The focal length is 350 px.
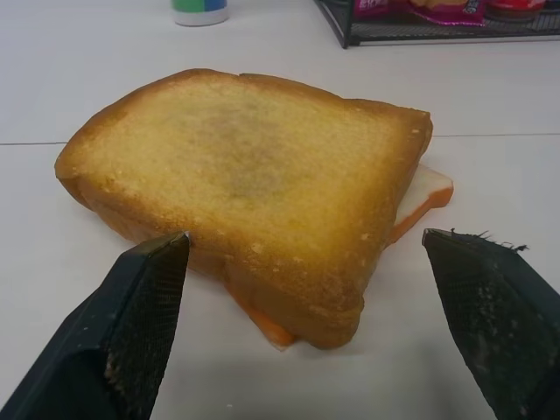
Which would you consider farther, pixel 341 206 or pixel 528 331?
pixel 341 206

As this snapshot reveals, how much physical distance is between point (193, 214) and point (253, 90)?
8.4 cm

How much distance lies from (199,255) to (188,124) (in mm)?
66

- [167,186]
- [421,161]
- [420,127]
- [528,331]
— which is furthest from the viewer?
[421,161]

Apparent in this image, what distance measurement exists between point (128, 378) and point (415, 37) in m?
0.35

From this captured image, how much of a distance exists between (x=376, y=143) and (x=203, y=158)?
66 millimetres

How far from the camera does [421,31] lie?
33.4 centimetres

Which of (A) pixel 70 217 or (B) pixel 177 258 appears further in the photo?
(A) pixel 70 217

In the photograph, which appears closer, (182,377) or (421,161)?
(182,377)

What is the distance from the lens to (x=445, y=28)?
34.5cm

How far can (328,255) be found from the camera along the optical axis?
0.10m

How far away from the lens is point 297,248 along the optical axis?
0.323 ft

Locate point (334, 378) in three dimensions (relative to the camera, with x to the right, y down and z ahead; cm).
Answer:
(1.6, 5.0, 10.3)

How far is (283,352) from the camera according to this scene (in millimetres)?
108

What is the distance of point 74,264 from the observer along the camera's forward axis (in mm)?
134

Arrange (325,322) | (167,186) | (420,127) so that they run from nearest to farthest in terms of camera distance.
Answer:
(325,322), (167,186), (420,127)

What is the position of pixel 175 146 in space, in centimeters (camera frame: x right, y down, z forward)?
(-4.2, -2.5, 13.6)

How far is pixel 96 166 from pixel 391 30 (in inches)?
12.78

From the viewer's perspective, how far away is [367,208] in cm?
11.0

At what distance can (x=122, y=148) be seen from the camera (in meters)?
0.14

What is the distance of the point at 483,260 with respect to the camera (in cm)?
7.2

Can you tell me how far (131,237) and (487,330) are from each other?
113 mm

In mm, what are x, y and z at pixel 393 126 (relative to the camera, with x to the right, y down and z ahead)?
(46, -35, 143)
